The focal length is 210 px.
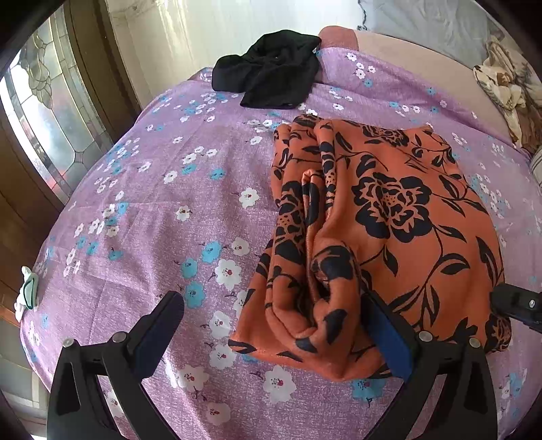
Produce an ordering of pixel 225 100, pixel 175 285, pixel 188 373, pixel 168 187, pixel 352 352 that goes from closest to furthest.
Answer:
1. pixel 352 352
2. pixel 188 373
3. pixel 175 285
4. pixel 168 187
5. pixel 225 100

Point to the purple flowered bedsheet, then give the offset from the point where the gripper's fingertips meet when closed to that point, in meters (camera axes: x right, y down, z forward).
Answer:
[142, 210], offset (-0.167, -0.064, 0.107)

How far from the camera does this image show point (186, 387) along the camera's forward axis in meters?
0.114

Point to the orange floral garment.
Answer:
(383,217)

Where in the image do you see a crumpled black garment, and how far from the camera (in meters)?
(271, 74), 0.365 meters

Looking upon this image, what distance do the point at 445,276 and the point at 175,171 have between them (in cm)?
33.9

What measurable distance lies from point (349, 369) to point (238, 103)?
488mm

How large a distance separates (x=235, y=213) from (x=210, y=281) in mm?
78

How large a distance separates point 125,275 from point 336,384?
0.713 feet

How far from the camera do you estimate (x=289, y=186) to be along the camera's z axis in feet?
0.538

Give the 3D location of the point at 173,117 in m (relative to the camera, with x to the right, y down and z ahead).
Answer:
(-0.233, -0.276, 0.409)

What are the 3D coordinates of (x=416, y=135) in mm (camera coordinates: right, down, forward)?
(195, -130, 207)

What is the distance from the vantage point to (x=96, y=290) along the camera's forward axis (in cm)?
16.9

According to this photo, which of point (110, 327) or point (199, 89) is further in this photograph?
point (199, 89)

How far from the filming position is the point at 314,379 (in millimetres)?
116

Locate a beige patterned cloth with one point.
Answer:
[505,88]

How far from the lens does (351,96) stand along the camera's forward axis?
0.376 m

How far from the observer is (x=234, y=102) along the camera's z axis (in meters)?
0.403

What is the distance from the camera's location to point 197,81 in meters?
0.524

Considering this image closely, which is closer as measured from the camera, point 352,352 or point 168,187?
point 352,352

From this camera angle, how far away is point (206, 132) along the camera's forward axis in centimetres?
33.9
